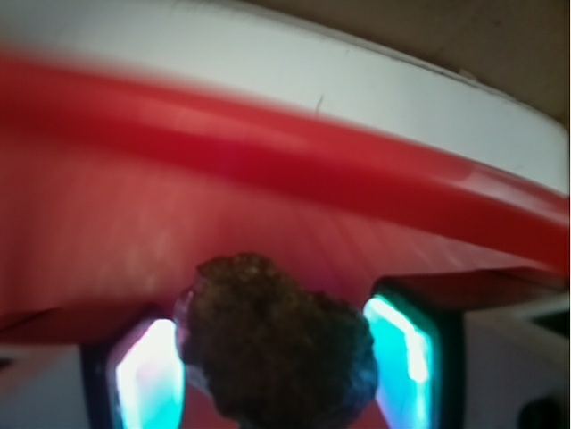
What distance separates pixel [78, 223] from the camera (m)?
The distance from the camera to pixel [78, 223] is 0.093m.
